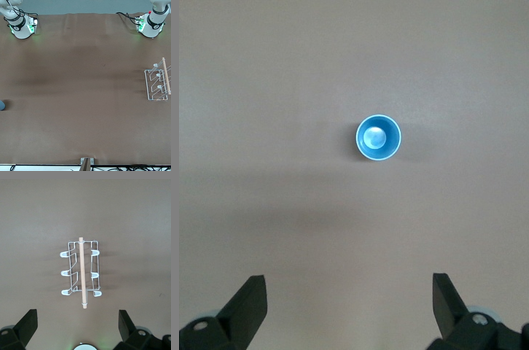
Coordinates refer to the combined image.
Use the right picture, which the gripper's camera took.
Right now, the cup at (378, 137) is 16.2 in from the gripper tips.
